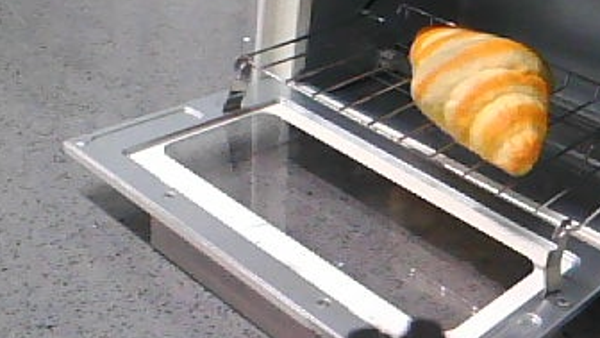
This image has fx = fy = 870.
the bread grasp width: 6.7 cm
